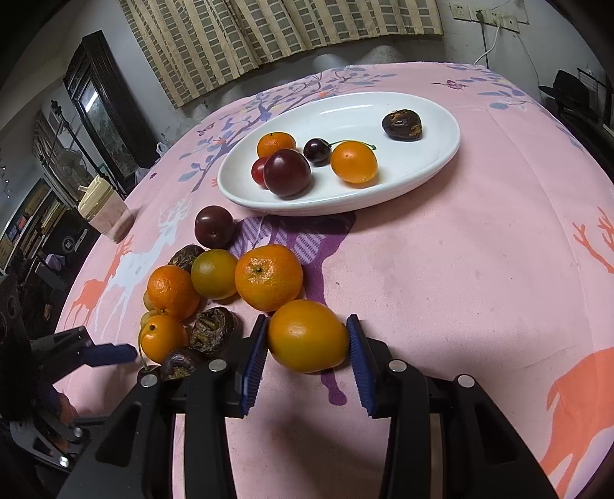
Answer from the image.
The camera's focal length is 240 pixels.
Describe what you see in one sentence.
My gripper is around an orange fruit on a table with a pink patterned tablecloth, beside a pile of assorted fruit and a white plate holding a few more.

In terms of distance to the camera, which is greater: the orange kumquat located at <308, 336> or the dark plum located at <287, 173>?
The dark plum.

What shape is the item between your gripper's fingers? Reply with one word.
Round

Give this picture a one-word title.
Fruit

